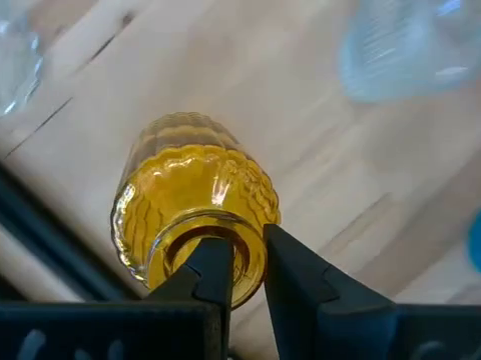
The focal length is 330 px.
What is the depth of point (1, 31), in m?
0.187
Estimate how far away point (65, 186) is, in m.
0.206
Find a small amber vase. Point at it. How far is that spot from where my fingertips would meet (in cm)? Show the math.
Where the fingertips would meet: pixel (251, 239), depth ≈ 11.0 cm
Small amber vase: pixel (195, 193), depth ≈ 10.1 cm
Forward = object depth - fingertip depth = 10.1 - 11.0 = -0.9 cm
Right of the fingertips ≈ -1.8 cm
Down from the fingertips ≈ -1.6 cm
Distance = √(forward² + right² + down²) = √((-0.9)² + (-1.8)² + (-1.6)²) = 2.6 cm
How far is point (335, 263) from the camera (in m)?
0.230
